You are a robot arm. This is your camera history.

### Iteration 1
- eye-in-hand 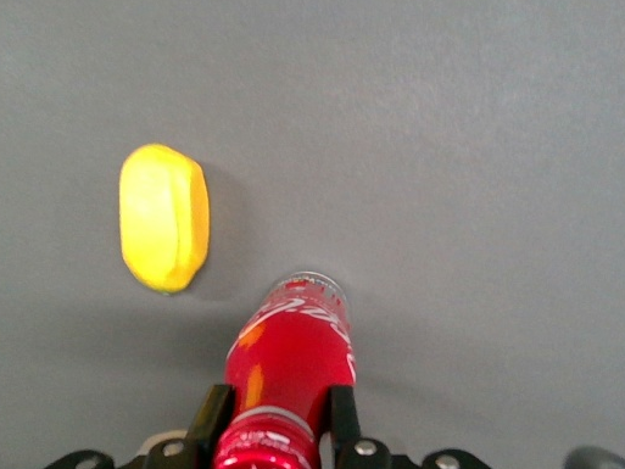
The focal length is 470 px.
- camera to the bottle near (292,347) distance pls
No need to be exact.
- 6 in

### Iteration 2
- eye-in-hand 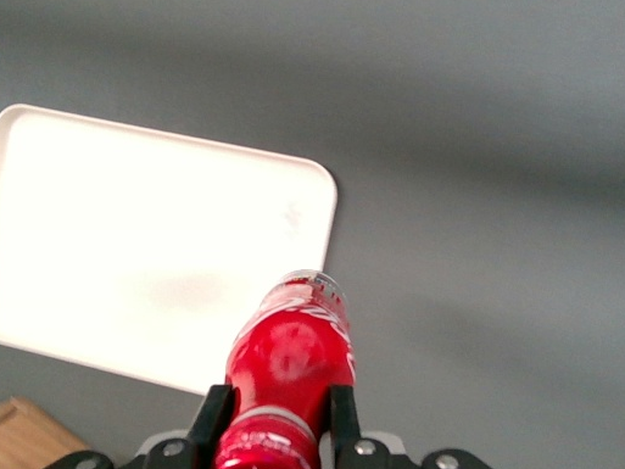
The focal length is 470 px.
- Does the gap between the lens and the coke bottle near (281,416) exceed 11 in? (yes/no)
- no
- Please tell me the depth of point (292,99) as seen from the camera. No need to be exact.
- 18 in
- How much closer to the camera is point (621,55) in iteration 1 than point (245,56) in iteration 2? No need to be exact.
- 7 in
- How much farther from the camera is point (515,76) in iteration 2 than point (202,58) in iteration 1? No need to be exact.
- 6 in
